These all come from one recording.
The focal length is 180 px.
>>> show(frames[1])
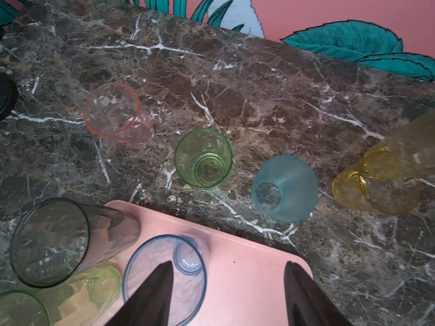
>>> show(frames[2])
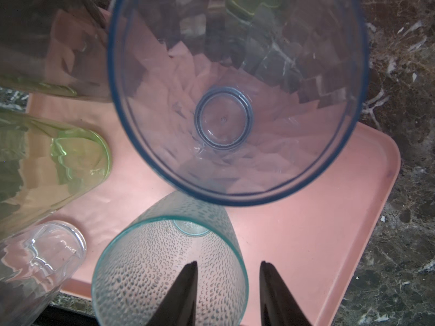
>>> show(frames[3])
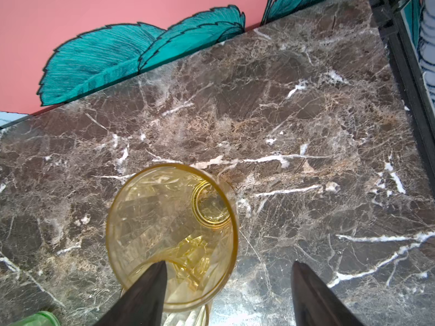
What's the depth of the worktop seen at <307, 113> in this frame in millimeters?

~230mm

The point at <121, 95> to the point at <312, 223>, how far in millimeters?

~313mm

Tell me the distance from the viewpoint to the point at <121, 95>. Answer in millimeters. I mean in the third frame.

~281mm

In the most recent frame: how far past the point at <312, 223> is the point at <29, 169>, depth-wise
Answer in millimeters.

~82mm

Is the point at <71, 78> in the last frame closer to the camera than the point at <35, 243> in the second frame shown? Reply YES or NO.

NO

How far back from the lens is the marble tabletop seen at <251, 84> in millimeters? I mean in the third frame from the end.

~389mm

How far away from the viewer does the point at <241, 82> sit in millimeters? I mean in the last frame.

~249mm

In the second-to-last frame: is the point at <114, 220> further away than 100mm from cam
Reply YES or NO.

YES

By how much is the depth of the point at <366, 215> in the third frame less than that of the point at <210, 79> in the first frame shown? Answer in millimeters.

186mm

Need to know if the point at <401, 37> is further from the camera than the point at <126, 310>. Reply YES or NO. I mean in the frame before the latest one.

YES

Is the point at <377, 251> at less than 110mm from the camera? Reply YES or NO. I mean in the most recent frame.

NO

